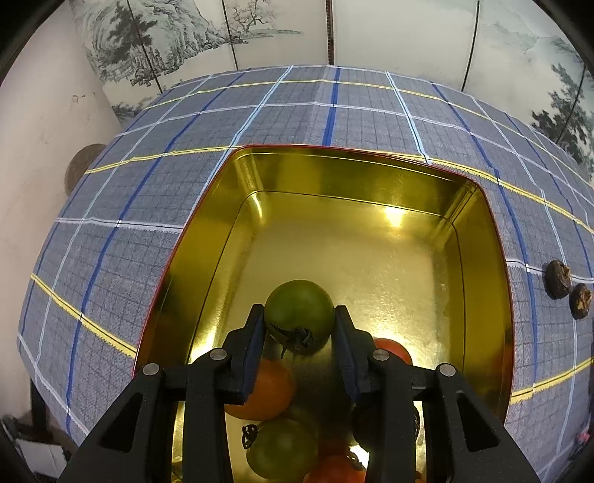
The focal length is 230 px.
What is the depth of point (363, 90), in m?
0.288
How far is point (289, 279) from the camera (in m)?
0.146
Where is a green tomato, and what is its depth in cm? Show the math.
Position in the image: (300, 314)
Edge pixels: (269, 294), (329, 335)
Size in pixels = √((329 - 269)² + (335 - 294)²) = 73 px
Physical size ≈ 3.5 cm
Depth = focal length × physical size / size in pixels = 230 × 3.5 / 73 = 11.0 cm
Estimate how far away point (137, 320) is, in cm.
13.8
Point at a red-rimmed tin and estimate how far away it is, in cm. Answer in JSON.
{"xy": [483, 297], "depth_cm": 10.2}
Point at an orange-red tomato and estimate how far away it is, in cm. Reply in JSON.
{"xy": [264, 390], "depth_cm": 8.9}
